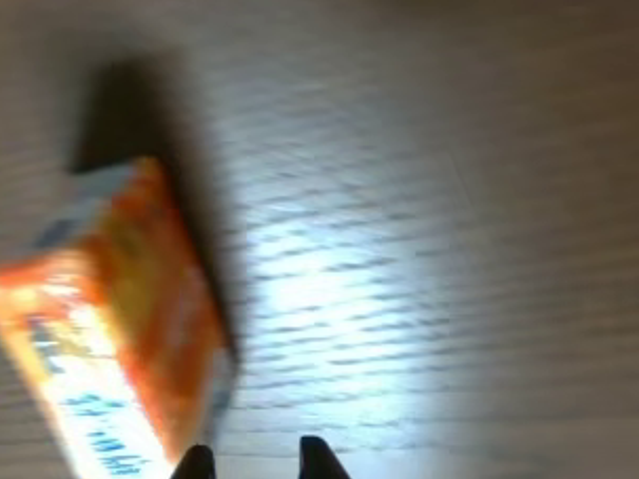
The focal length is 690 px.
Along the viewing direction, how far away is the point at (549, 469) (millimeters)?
206 mm.
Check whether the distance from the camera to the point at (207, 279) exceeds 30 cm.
no
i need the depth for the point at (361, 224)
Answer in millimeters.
About 173 mm.
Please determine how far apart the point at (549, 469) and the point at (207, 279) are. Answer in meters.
Just about 0.114 m.
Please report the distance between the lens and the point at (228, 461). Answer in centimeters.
That's 21.3 cm.
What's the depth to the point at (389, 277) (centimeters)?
Looks like 17.9 cm.
